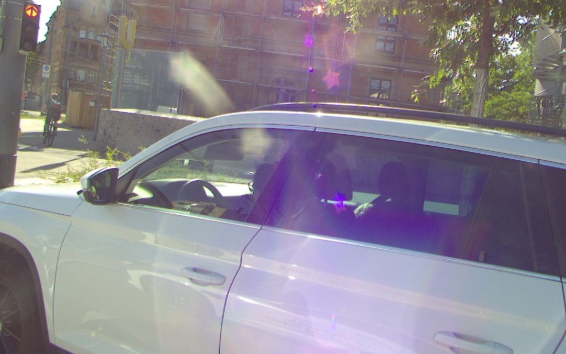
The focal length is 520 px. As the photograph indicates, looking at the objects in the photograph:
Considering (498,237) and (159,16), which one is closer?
(498,237)

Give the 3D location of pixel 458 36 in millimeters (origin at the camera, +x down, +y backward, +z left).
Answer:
(-1486, -5512, -1938)

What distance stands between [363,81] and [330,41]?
10.8 feet

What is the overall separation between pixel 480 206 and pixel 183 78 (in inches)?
941

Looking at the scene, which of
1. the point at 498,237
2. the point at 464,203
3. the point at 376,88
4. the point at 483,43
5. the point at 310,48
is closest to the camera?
the point at 464,203

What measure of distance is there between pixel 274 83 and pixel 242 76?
6.65ft

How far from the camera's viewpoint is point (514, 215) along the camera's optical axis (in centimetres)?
164

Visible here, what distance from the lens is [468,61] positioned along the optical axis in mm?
4832

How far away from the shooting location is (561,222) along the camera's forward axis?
153 centimetres

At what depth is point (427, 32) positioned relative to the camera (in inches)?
191

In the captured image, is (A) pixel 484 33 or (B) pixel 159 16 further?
(B) pixel 159 16

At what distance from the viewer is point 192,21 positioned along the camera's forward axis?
1321 inches

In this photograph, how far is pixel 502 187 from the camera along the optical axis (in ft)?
5.70

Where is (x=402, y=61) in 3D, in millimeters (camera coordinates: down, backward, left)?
(-7049, -32109, -7610)

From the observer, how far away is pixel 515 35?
4.79m

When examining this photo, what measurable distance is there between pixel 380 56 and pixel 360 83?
208 centimetres

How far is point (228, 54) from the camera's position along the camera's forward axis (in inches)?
1312

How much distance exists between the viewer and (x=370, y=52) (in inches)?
1275

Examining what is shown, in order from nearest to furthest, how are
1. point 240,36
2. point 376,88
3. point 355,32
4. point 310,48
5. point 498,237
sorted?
point 498,237
point 355,32
point 310,48
point 240,36
point 376,88

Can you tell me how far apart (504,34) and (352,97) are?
27.2m

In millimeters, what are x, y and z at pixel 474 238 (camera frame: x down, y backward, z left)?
(351, -3052, -1151)

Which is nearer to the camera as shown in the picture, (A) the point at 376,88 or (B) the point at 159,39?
(B) the point at 159,39

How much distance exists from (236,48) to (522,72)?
27.5m
